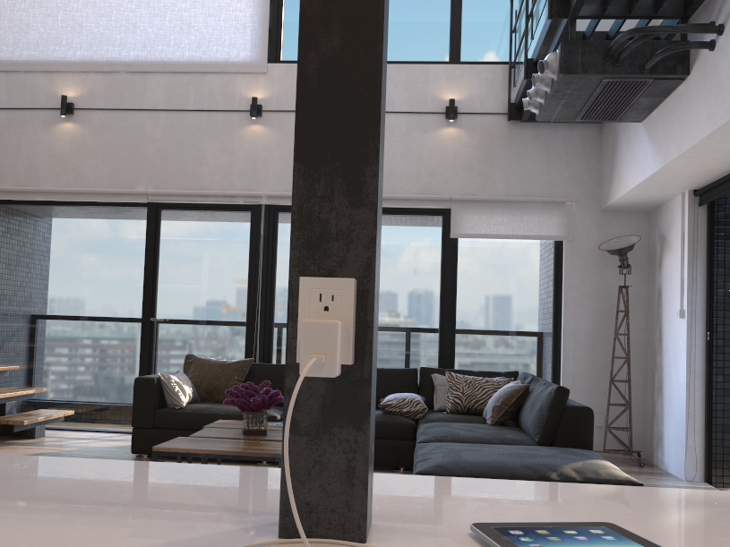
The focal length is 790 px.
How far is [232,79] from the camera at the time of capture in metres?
7.04

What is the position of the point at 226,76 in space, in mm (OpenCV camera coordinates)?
(-1230, -1744, 7051)

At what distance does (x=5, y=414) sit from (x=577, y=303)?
4800 millimetres

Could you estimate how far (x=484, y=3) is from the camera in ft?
23.0

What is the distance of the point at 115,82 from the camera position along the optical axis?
23.4 feet

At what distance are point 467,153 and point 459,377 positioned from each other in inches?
79.8

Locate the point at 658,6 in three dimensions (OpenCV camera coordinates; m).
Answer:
(1.63, -1.49, 4.48)

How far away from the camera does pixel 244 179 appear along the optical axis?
22.8 ft

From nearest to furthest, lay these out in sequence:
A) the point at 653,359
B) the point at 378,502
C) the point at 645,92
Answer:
1. the point at 378,502
2. the point at 645,92
3. the point at 653,359

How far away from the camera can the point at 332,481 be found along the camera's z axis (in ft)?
2.92

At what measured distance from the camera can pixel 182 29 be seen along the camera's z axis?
7.10 meters

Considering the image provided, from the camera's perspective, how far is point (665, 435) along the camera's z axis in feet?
19.7

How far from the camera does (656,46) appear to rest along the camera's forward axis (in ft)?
15.0

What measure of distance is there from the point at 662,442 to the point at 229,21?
16.6ft

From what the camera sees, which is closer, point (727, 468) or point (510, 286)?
point (727, 468)

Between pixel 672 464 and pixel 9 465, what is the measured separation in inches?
216

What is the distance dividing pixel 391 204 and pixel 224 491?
5.79 meters

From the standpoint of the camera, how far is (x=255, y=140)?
6986 millimetres

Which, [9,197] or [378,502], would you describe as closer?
[378,502]

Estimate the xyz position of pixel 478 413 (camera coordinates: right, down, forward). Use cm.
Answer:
(83, 102, 580)

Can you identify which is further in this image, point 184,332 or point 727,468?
point 184,332

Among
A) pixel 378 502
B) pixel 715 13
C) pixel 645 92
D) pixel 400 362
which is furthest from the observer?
pixel 400 362

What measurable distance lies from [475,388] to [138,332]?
3062 millimetres
